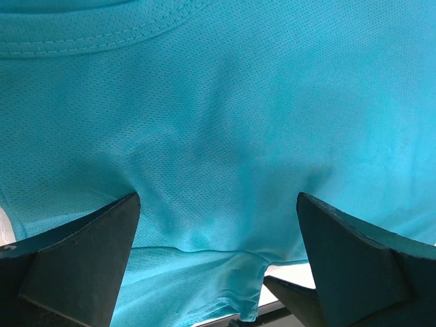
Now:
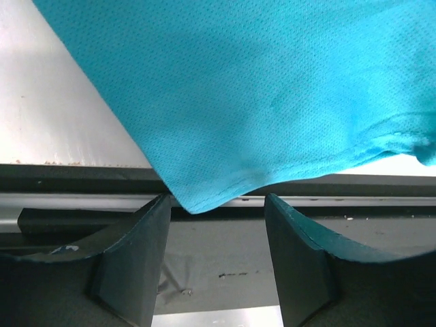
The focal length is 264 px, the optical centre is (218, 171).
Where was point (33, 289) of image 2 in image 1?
on the gripper
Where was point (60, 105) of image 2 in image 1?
out of view
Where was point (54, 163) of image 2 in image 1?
out of view
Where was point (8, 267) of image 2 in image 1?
on the gripper
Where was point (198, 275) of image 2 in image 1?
out of view
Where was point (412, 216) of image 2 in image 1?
[262, 323]
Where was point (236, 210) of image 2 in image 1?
out of view
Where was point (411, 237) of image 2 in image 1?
out of view
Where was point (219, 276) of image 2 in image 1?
out of view
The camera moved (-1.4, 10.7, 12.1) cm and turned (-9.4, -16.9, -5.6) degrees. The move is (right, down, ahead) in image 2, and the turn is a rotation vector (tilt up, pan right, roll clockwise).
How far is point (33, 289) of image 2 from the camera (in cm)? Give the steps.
Same point in image 1: it moves with the camera, so can't triangulate
Depth ≈ 4.5 cm
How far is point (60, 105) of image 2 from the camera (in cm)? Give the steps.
Same point in image 1: out of view, so can't triangulate
Depth ≈ 10.8 cm
